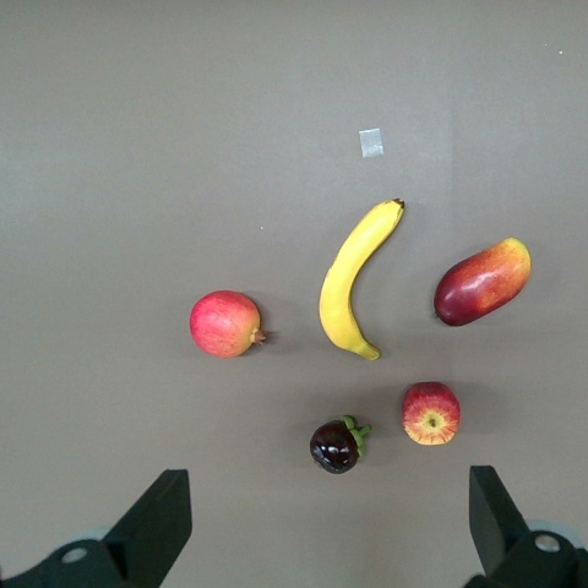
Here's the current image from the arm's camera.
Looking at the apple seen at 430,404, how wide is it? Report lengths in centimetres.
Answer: Approximately 6 cm.
